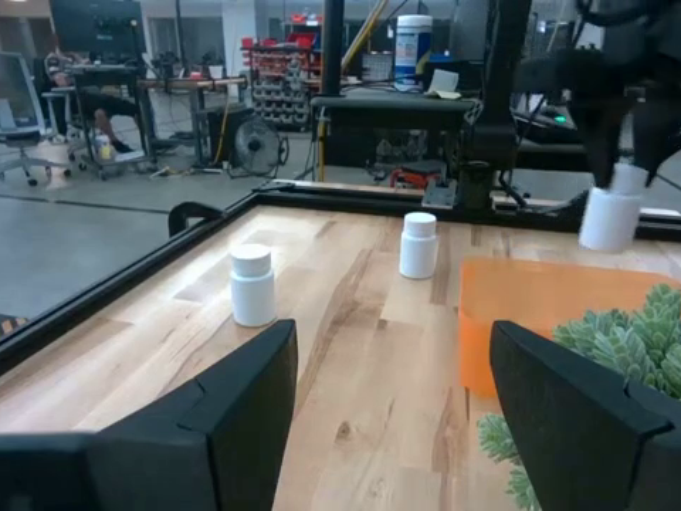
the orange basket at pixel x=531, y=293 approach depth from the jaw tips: 0.29m
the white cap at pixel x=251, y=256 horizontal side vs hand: Left
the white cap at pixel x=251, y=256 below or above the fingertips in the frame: Above
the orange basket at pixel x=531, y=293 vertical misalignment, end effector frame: Down 0.12m
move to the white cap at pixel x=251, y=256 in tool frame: Left 0.10m, down 0.08m, forward 0.30m
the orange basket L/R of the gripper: Right
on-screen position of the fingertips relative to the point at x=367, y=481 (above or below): Above
